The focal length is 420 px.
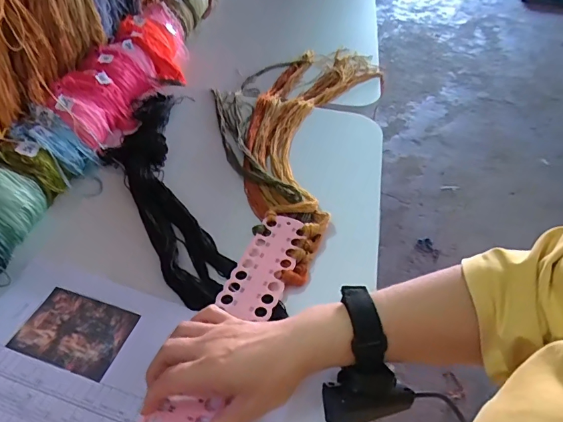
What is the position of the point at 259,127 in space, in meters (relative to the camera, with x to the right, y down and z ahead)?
(-0.034, -0.125, 0.637)

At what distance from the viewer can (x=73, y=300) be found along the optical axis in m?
0.415

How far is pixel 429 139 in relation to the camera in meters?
2.665

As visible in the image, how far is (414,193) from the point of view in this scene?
7.258 ft

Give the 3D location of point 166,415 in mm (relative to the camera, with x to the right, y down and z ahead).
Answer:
(-92, 164, 339)

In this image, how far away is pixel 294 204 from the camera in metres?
0.507

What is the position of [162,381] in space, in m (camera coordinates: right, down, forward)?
(-0.091, 0.131, 0.324)

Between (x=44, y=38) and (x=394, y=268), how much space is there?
157.5 cm

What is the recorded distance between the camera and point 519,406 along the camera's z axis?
220 millimetres

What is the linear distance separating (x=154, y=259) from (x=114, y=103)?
280mm

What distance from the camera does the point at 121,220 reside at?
493 millimetres

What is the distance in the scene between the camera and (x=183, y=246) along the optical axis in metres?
0.469

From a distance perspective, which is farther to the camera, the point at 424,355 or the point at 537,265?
the point at 424,355

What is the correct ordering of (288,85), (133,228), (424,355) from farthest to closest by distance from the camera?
(288,85), (133,228), (424,355)

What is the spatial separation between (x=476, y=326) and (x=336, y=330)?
0.105m

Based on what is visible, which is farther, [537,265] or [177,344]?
[177,344]

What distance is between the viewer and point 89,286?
1.395ft

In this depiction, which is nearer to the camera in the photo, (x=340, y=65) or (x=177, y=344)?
(x=177, y=344)

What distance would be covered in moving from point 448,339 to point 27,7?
22.42 inches

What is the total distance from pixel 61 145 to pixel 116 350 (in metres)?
0.273

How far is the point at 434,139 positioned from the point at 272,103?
2203 mm

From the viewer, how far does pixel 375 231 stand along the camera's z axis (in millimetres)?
527

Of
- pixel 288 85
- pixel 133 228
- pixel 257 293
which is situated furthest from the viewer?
pixel 288 85
